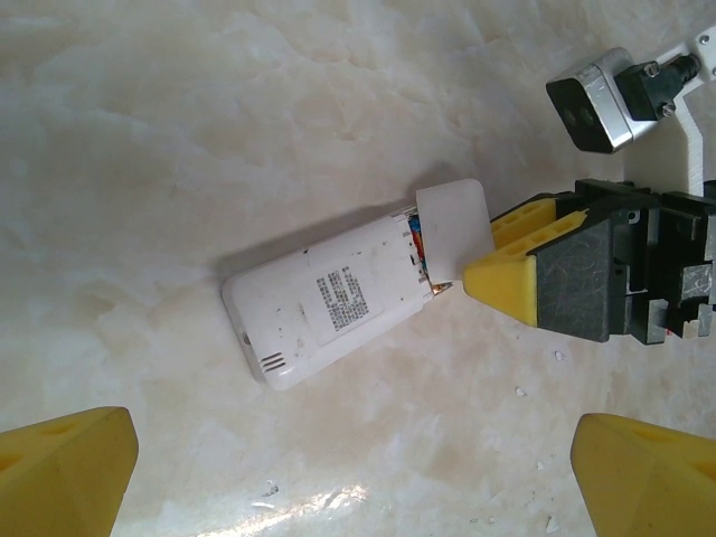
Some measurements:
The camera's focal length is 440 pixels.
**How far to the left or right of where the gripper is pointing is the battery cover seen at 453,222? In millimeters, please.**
right: 52

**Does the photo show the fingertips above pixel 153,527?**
yes

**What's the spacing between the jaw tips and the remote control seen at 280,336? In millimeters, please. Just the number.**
96

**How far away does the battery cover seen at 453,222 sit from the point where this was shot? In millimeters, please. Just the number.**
232

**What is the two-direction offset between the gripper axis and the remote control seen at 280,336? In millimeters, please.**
left: 31 / down: 33

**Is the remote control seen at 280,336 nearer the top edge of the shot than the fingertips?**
yes

